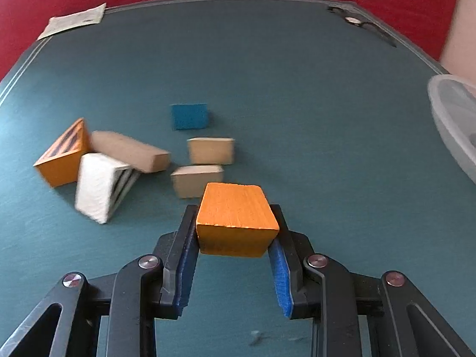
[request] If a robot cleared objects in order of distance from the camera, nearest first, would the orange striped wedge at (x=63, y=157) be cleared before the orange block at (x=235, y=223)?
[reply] no
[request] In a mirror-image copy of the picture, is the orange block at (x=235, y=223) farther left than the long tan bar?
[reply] yes
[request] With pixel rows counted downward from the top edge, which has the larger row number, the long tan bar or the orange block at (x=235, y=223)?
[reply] the orange block
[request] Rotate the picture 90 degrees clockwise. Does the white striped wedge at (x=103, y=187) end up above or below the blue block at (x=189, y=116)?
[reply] above
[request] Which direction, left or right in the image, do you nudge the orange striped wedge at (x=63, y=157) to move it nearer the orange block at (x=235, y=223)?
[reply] right
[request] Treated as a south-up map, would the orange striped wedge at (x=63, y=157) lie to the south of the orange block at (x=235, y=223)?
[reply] yes
